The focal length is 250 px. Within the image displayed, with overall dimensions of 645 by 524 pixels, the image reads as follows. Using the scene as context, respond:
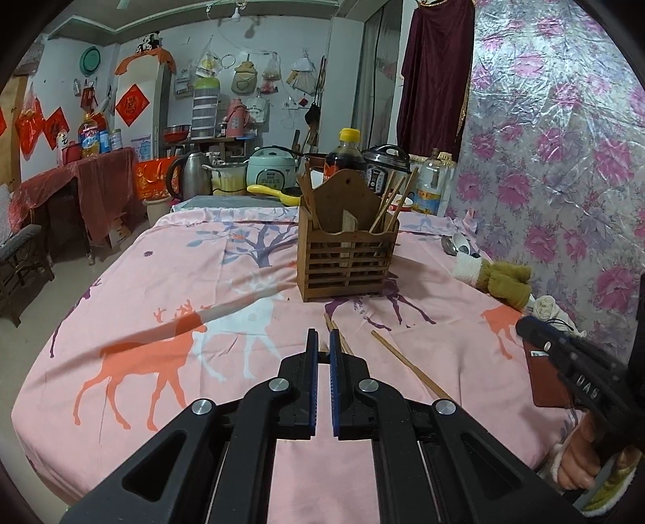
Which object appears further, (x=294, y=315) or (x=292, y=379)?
(x=294, y=315)

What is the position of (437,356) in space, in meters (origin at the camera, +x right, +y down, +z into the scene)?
(0.157, 0.113, 0.302)

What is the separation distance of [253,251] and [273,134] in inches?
87.09

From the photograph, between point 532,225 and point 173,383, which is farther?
point 532,225

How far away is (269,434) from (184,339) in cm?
28.3

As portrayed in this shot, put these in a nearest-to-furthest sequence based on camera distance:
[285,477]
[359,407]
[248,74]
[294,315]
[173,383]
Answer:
[359,407]
[285,477]
[173,383]
[294,315]
[248,74]

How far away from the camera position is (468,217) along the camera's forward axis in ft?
2.521

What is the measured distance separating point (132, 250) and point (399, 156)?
110.3 cm

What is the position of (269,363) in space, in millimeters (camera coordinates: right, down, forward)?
(-65, 105, 277)

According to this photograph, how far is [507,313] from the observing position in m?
0.388

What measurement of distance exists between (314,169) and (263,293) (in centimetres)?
77.8

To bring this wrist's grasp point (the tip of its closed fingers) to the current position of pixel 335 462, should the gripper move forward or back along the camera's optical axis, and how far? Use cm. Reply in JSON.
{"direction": "forward", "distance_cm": 4.9}

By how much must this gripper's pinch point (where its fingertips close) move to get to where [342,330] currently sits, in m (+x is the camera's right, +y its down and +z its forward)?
(0.026, 0.043, 0.208)

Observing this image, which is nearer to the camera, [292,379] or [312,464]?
[292,379]

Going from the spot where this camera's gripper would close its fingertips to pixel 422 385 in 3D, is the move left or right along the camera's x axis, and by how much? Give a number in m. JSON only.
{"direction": "right", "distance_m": 0.119}

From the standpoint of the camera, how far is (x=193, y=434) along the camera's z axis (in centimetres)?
5.3

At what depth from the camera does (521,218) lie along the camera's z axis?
529 millimetres

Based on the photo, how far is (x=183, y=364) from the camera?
0.250 metres

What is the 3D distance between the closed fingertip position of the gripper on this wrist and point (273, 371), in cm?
16.8

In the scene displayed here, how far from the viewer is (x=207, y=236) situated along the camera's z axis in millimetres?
549

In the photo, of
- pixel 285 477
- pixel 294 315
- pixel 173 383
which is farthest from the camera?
pixel 294 315

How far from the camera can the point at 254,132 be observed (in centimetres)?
203.3

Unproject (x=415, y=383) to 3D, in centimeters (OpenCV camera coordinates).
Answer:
(11.2, 13.2, 26.6)

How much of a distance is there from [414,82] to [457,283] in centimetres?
111.0

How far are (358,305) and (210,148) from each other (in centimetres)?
215.9

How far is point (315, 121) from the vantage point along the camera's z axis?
211.3 centimetres

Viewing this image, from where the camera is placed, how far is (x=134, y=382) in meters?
0.207
